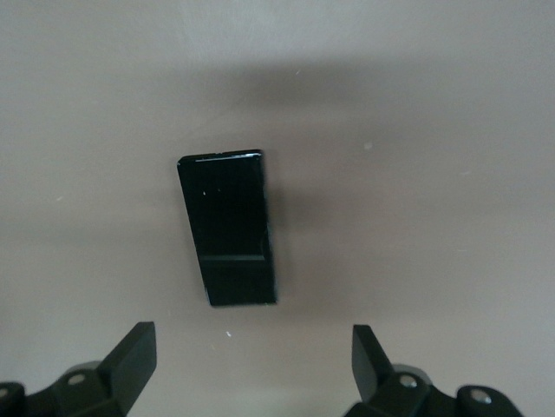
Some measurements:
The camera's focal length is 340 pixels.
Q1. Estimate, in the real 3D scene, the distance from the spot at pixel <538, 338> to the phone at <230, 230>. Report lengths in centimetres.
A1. 36.4cm.

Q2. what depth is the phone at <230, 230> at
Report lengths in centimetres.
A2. 30.9cm.

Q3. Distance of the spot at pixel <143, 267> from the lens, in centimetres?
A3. 33.7cm.

